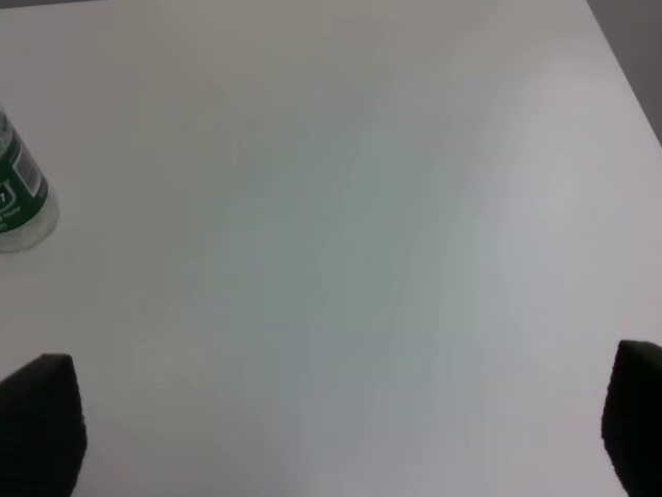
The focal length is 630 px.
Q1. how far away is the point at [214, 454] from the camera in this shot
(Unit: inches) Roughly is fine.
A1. about 14 in

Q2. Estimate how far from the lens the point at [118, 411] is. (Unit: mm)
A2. about 361 mm

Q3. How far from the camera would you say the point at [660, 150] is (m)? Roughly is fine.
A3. about 0.48 m

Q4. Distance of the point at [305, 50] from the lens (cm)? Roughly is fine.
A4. about 56 cm

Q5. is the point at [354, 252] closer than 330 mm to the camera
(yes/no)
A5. no

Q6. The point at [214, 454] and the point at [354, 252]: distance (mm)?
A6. about 159 mm

